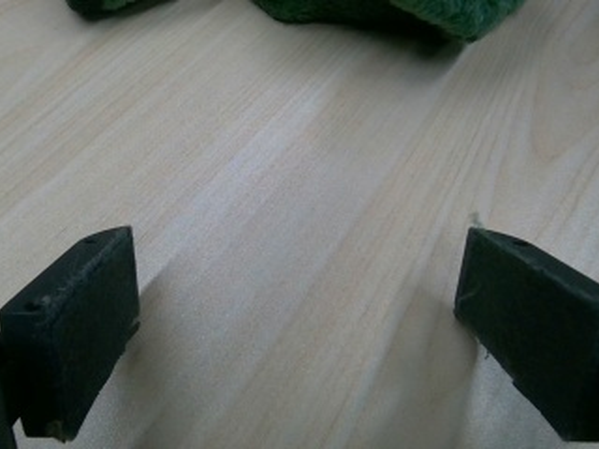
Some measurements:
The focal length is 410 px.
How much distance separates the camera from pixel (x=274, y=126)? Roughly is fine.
5 in
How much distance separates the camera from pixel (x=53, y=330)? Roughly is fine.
2 in
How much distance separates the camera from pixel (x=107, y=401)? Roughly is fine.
4 in
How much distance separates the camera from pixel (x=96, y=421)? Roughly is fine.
3 in
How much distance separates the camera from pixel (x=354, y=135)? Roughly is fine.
5 in
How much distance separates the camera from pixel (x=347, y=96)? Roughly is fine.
6 in
